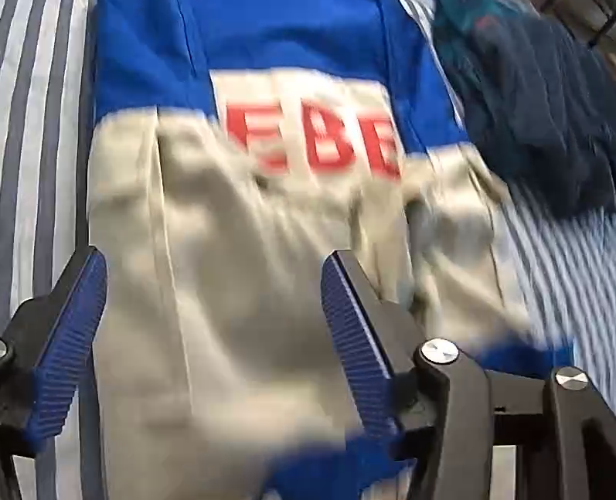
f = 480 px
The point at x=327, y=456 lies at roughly 21.6 centimeters from the camera.
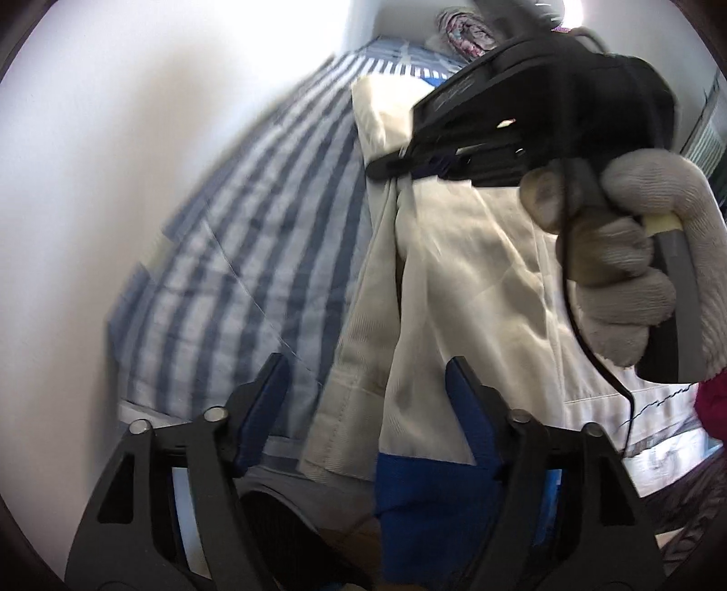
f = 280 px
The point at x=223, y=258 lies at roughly 16.2 centimeters from the camera.
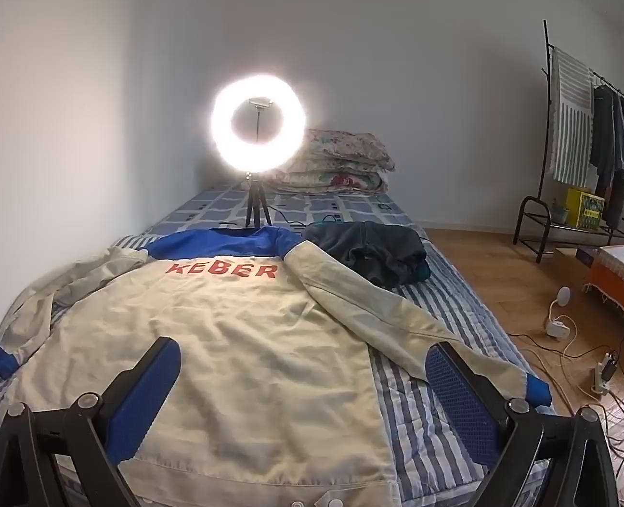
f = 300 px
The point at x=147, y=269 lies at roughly 66.3 centimeters from the camera.
